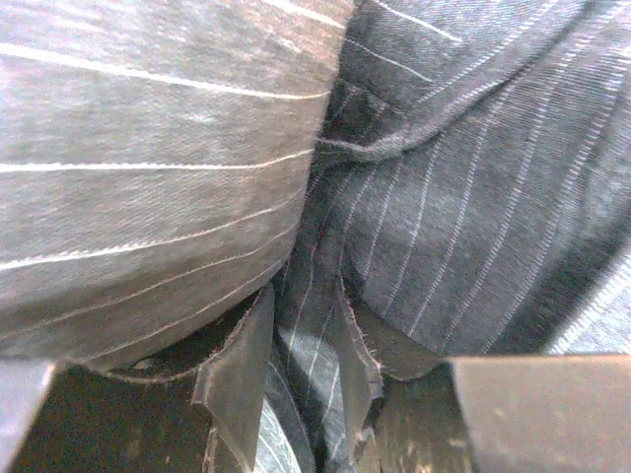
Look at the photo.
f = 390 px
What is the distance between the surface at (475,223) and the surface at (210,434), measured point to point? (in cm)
It's about 8.8 centimeters.
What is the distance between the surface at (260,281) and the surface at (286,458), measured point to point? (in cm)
It's about 8.8 centimeters.
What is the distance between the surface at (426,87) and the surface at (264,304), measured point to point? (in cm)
It's about 8.4 centimeters.
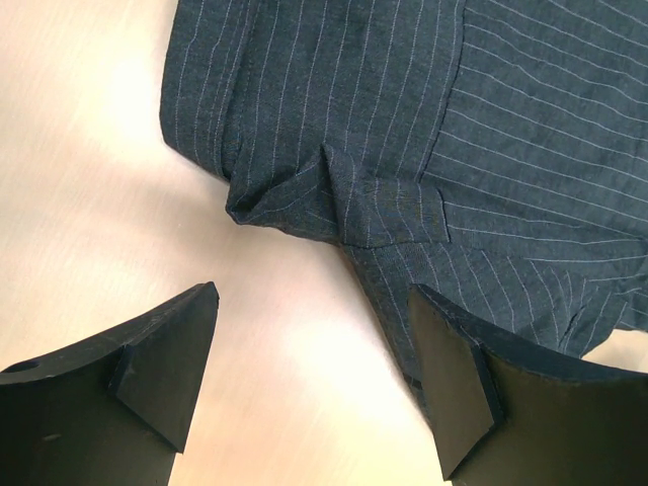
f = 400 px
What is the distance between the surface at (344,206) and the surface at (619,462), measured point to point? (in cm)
It's about 15.5 centimeters.
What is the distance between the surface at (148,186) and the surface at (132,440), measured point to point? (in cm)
It's about 13.1 centimeters.
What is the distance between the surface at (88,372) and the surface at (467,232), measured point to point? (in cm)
It's about 19.2 centimeters.
